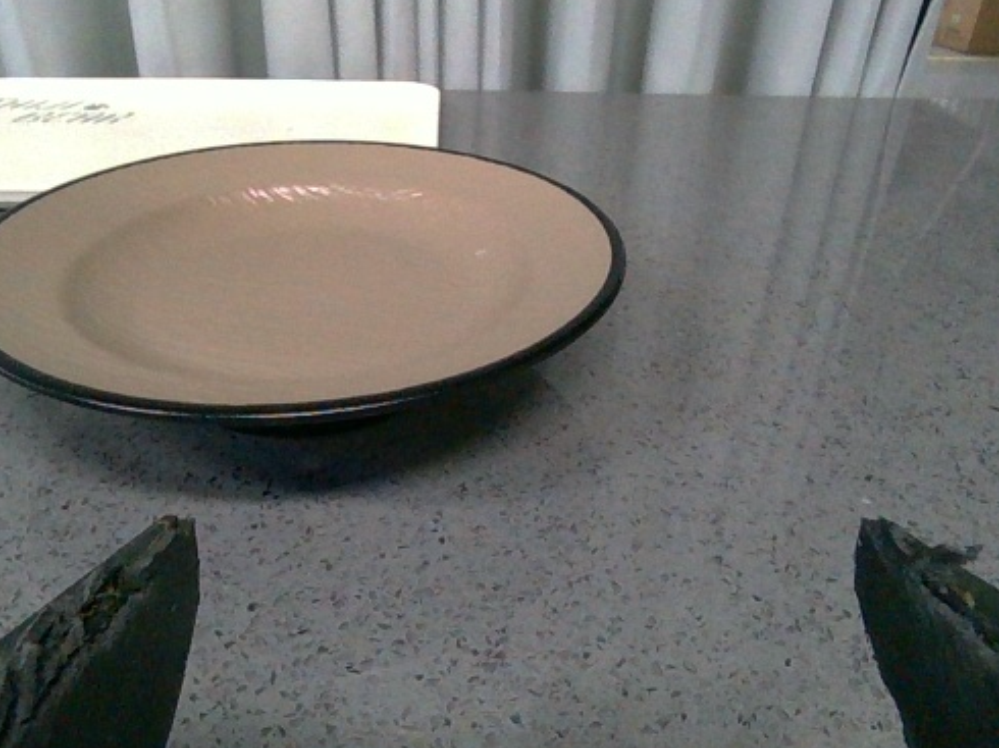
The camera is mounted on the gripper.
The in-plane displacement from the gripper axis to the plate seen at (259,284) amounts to 8cm to the left and 6cm down.
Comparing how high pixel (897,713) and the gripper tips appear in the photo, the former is lower.
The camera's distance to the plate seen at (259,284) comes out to 31cm.
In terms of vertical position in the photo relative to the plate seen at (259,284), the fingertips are further down.
